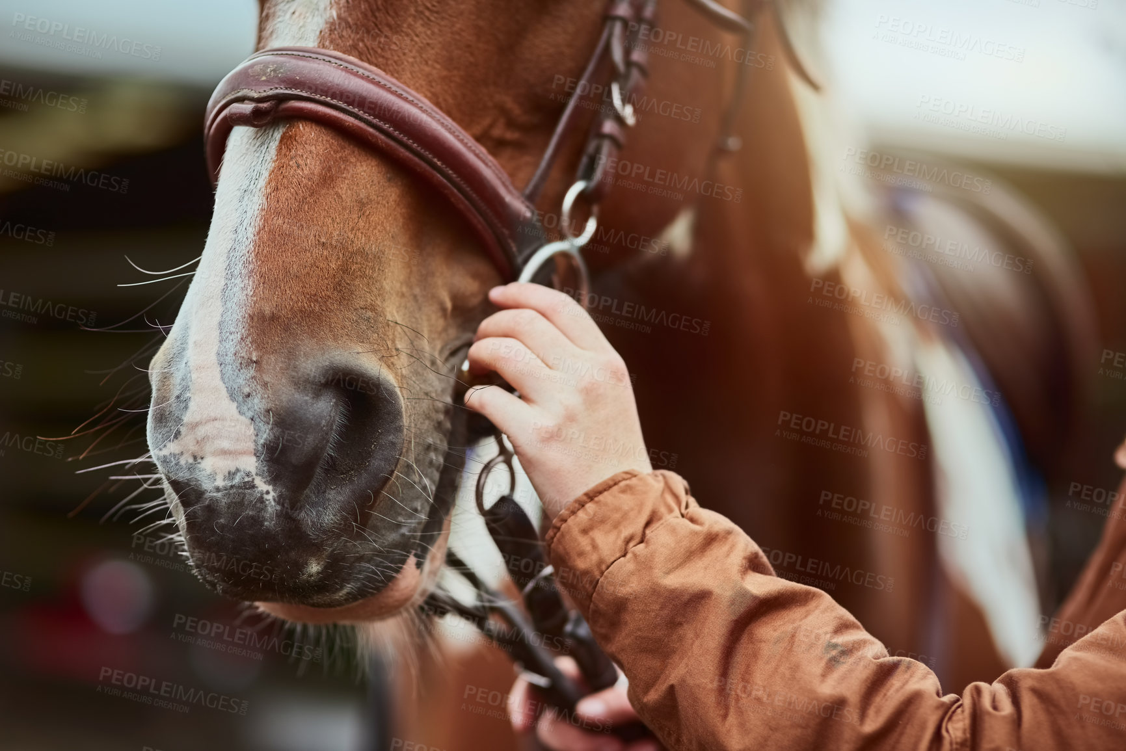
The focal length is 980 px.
(1) Sanity check: how long is the jacket cuff really?
Solution: 10.0 centimeters
